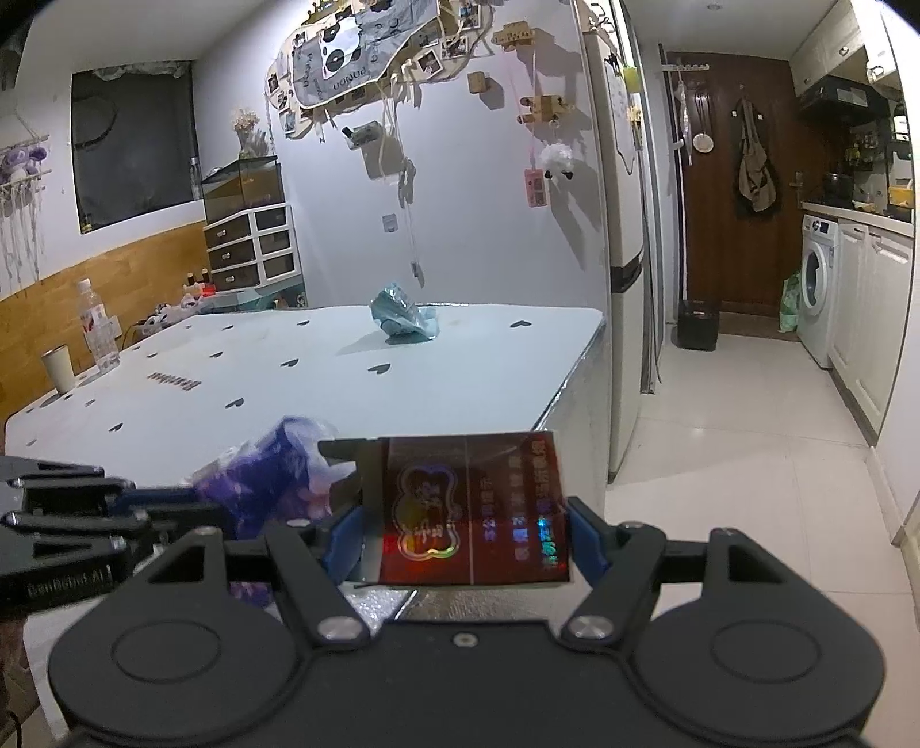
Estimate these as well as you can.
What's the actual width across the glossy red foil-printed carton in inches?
roughly 2.2 inches

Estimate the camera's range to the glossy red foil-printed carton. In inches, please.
roughly 4.7 inches

